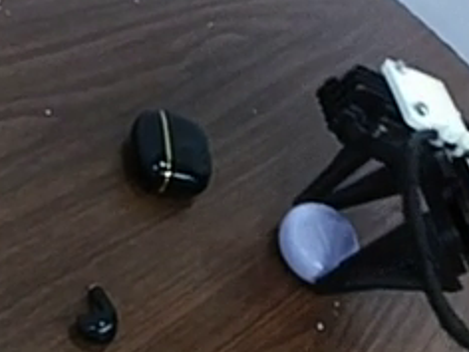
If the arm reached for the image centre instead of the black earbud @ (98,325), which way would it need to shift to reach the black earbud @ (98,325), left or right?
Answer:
left
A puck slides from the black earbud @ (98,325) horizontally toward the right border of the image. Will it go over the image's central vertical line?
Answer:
yes
